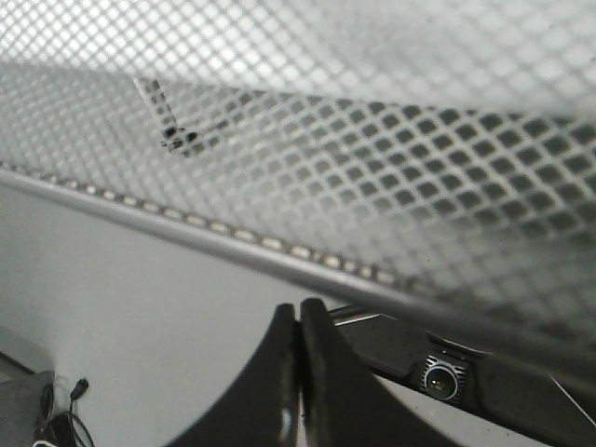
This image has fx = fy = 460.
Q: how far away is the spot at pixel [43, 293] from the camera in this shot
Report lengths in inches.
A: About 59.7 inches.
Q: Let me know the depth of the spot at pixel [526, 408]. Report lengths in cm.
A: 71.0 centimetres, roughly.
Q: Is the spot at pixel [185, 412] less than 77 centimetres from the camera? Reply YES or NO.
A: NO
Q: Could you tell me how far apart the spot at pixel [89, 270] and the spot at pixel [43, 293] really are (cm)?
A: Close to 24.0 centimetres.
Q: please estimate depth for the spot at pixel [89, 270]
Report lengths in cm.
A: Maybe 141.2 centimetres.
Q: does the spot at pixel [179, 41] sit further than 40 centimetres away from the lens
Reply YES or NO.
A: NO
